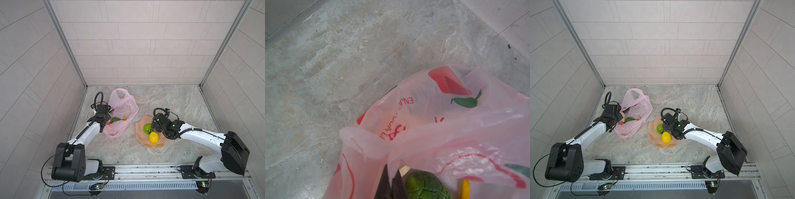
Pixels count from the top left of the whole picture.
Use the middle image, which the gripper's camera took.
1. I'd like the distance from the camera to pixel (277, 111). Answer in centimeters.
14.7 cm
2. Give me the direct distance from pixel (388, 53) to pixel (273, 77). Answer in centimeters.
18.6 cm
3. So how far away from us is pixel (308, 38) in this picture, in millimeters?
185 mm
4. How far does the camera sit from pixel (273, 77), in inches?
6.2 in
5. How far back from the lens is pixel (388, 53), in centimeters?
22.0 cm
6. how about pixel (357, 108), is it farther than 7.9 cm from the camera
yep
